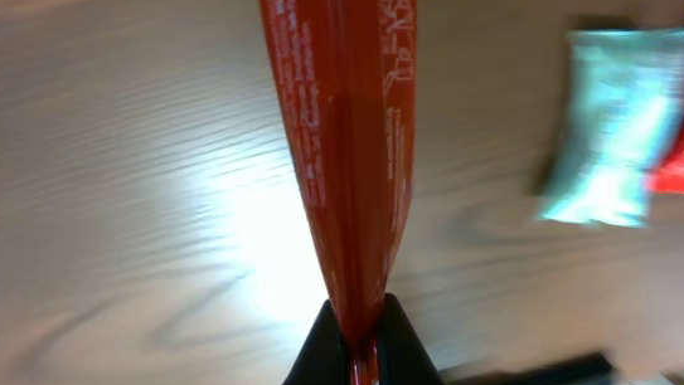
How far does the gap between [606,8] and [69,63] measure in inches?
11.82

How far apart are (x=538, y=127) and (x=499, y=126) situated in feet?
0.090

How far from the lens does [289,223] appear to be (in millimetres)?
274

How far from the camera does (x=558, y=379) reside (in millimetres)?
369

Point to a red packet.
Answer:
(336,121)

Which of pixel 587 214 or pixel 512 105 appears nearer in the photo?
pixel 512 105

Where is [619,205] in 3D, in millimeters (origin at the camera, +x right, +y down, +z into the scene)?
(188, 9, 271)

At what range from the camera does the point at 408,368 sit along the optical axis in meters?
0.063

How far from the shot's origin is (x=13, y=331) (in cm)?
29.0

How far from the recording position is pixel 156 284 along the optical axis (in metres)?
0.285

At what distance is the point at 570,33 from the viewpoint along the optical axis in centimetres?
23.4

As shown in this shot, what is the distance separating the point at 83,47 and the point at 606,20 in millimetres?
292

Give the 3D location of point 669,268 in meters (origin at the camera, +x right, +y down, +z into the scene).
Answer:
(0.275, 0.064, 0.334)

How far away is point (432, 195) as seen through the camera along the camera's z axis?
0.903 ft

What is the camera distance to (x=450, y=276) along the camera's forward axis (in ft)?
1.016

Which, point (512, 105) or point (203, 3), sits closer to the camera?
point (203, 3)

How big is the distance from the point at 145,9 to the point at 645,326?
462 mm
